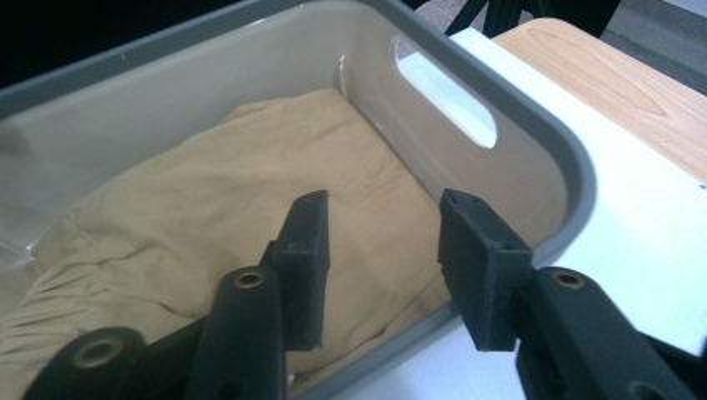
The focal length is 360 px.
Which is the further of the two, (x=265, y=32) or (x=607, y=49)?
(x=607, y=49)

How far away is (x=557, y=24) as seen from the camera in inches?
13.48

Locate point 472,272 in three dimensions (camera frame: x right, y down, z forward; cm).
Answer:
(2.7, 1.6, 8.1)

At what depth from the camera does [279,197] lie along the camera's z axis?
196 mm

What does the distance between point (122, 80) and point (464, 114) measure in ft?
0.675

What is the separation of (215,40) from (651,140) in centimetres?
29.4

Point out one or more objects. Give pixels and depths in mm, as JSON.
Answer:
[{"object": "garment", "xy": [207, 207], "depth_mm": 187}]

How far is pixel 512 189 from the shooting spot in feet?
0.513

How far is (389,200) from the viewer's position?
199 millimetres

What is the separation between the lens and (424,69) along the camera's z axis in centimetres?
27.8

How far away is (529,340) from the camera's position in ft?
0.230

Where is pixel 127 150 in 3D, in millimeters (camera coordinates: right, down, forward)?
(-130, -29, 209)

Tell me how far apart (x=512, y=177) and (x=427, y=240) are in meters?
0.051

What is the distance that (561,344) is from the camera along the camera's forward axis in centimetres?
5.8

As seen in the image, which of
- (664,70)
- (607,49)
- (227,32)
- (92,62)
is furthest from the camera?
(664,70)

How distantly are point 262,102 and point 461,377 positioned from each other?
0.187 meters

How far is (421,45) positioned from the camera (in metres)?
0.176

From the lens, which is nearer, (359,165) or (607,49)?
(359,165)
